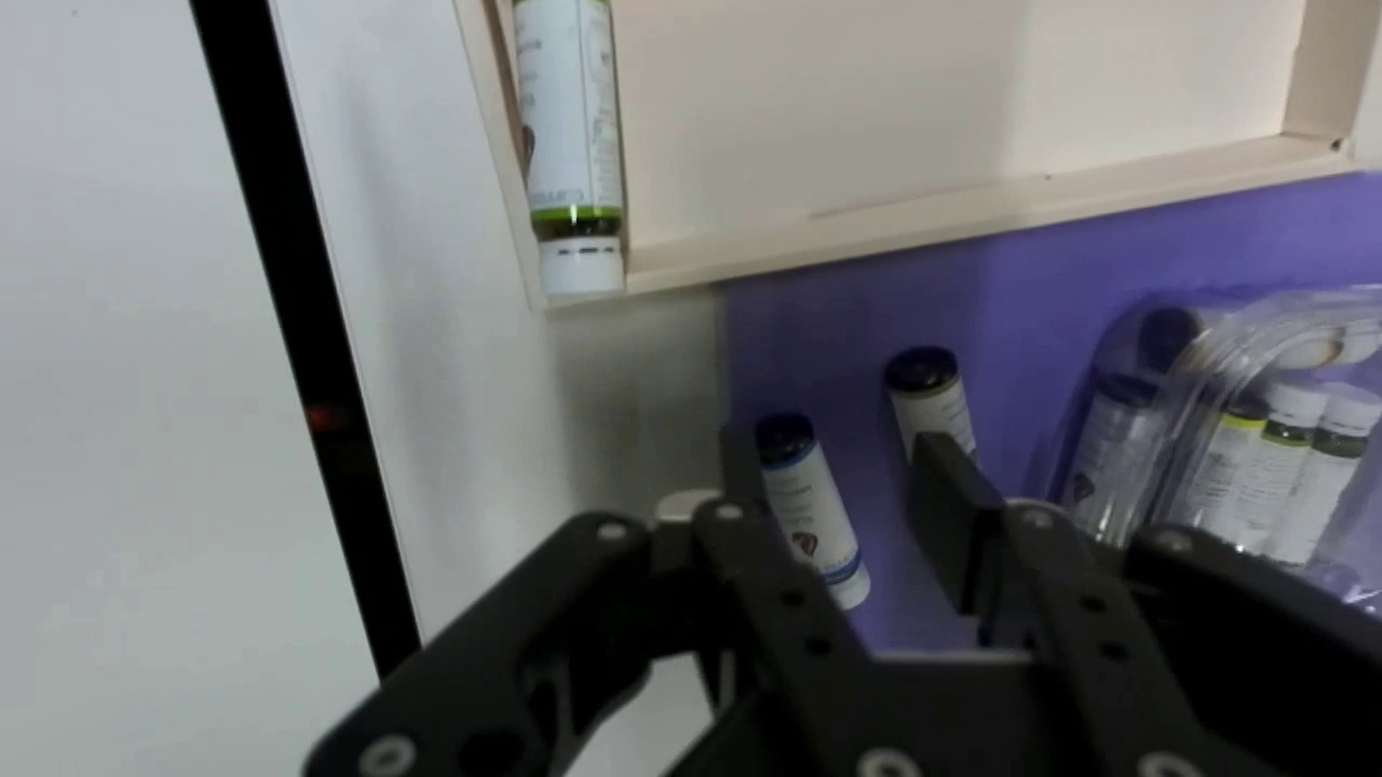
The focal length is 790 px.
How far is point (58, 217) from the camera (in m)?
0.217
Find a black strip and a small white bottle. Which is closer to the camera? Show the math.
Black strip: pixel (238, 36), depth ≈ 20.5 cm
Small white bottle: pixel (1351, 417), depth ≈ 30.0 cm
Compare the depths: 20.5 < 30.0
Closer to the camera: black strip
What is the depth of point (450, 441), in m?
0.261
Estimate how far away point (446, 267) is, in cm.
23.6
